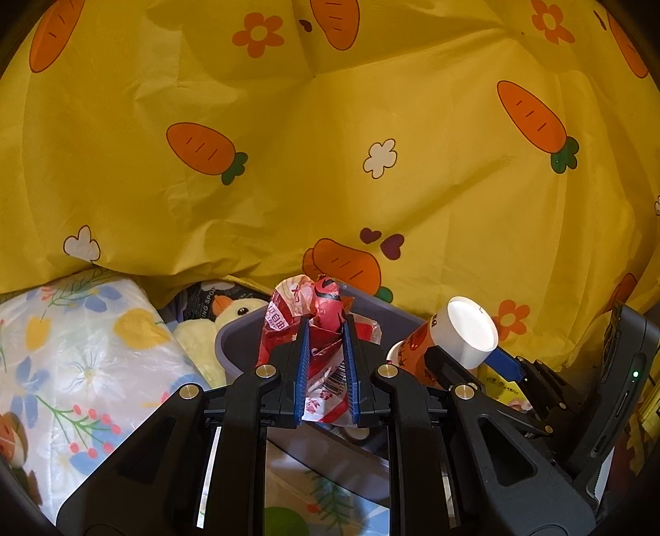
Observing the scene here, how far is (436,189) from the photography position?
0.347 m

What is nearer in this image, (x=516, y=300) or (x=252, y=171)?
(x=516, y=300)

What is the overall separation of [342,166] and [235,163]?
0.194m

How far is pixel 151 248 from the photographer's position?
13.58 inches

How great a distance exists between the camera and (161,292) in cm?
44.0

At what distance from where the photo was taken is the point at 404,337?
0.337 meters

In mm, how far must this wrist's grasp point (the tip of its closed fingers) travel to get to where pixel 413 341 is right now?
87

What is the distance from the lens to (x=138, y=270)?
32.9 centimetres

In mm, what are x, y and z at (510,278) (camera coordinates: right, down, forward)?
(296, 25, 326)

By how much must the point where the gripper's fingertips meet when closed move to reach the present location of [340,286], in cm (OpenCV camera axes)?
(2.1, 0.0, 24.0)

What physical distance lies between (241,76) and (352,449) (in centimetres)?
49.3

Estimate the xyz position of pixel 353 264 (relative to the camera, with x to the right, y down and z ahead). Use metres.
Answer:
(0.050, 0.002, 0.471)

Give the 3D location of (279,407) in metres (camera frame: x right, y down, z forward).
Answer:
(-0.014, 0.042, 0.063)

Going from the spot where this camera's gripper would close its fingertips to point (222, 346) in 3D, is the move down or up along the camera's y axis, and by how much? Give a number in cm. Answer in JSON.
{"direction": "down", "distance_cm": 3.8}

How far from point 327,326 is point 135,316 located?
29.1 centimetres

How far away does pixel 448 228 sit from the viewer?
36.6 cm

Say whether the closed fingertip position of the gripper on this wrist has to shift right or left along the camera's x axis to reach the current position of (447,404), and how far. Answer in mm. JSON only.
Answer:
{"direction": "right", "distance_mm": 39}

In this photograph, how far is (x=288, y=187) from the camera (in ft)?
1.563

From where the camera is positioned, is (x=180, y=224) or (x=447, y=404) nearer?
(x=447, y=404)

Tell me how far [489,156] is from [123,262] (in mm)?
576

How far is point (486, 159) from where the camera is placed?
296 millimetres

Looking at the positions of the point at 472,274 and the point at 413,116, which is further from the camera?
the point at 472,274

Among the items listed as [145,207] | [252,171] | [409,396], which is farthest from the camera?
[252,171]

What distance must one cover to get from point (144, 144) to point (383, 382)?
1.385 feet

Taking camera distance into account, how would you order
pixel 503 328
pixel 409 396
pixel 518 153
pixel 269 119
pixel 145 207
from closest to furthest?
pixel 409 396 < pixel 518 153 < pixel 145 207 < pixel 503 328 < pixel 269 119

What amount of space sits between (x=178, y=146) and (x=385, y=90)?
0.351 m

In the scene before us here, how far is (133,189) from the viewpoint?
0.287 m
